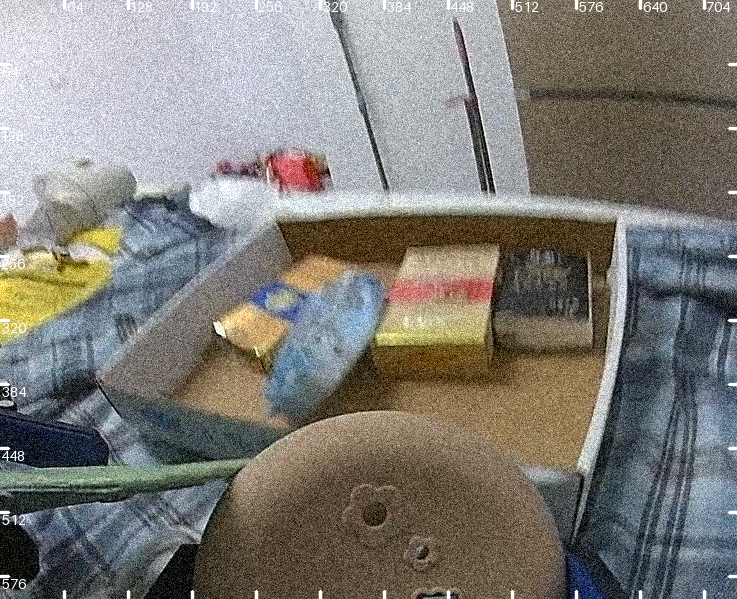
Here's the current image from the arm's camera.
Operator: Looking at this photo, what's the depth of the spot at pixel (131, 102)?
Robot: About 252.6 centimetres from the camera.
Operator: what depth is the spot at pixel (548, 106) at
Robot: The depth is 102.5 centimetres.
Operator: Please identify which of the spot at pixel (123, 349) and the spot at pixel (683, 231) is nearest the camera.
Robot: The spot at pixel (123, 349) is in front.
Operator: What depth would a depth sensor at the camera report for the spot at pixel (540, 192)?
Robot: The camera is 114.6 centimetres from the spot at pixel (540, 192).
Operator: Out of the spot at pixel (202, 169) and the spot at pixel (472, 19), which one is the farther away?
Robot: Farther: the spot at pixel (202, 169)
